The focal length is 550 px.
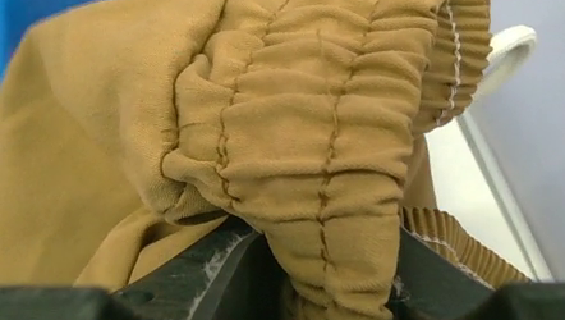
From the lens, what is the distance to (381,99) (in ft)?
0.277

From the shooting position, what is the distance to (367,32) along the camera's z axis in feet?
0.297

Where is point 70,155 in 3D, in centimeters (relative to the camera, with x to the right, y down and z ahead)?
(-6.7, -0.2, 18.0)

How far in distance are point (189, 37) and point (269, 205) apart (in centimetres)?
3.8

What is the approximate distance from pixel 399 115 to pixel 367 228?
1.7 cm

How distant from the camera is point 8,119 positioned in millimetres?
182

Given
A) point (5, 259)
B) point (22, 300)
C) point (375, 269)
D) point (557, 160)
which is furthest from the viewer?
point (557, 160)

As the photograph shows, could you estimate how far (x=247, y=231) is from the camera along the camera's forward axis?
0.102m

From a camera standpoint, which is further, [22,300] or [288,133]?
[288,133]

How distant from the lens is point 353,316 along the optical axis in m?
0.077

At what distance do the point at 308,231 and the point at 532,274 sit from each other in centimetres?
52.2

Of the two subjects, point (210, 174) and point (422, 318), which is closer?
point (422, 318)

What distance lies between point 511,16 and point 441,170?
17.3cm

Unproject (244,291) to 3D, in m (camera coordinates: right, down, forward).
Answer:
(-0.005, 0.017, 0.075)

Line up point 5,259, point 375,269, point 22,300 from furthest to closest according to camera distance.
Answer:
point 5,259, point 375,269, point 22,300

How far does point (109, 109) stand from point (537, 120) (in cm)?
49.3

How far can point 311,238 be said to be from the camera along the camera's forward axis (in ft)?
0.273

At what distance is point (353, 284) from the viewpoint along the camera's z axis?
0.260ft

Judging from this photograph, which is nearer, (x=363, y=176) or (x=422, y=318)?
(x=422, y=318)

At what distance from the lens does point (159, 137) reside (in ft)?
0.327

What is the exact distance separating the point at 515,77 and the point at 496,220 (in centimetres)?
14.7

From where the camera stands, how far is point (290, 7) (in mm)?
101

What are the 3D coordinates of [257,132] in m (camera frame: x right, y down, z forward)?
(-0.004, -0.005, 0.089)
